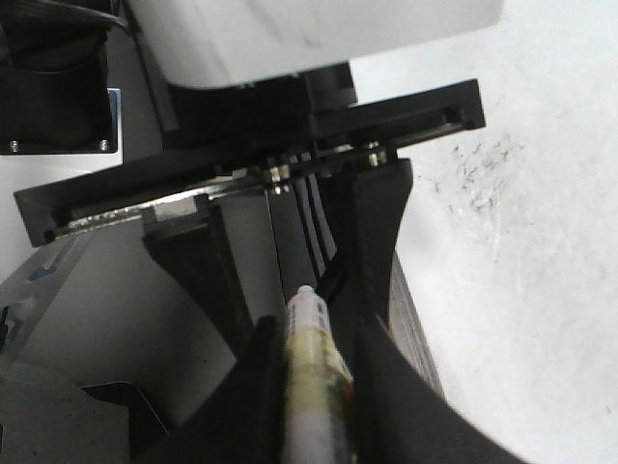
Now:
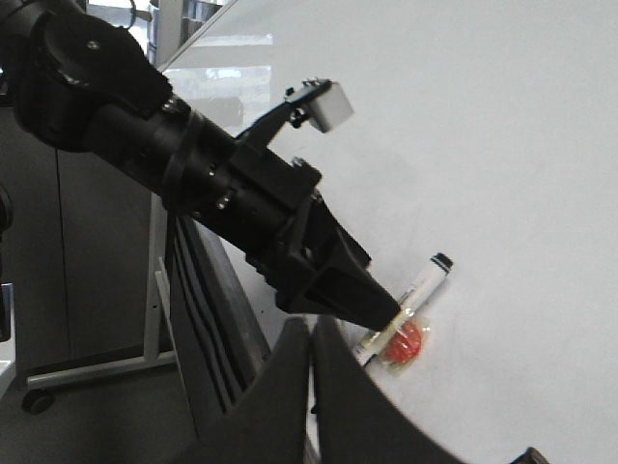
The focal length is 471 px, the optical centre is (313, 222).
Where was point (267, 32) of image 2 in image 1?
out of view
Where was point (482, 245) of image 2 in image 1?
out of view
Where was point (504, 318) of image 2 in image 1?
out of view
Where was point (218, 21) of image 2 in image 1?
out of view
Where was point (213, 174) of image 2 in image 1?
moved
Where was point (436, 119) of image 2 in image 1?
out of view
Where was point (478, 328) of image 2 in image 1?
out of view
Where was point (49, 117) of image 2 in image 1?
moved
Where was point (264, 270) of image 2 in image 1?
moved
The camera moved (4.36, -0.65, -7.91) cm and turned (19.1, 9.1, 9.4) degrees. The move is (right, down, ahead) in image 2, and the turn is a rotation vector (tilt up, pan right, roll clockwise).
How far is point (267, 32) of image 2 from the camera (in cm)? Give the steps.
In image 1: out of view, so can't triangulate
Depth ≈ 64.4 cm
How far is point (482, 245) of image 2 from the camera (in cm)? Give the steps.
In image 1: out of view, so can't triangulate
Depth ≈ 32.5 cm
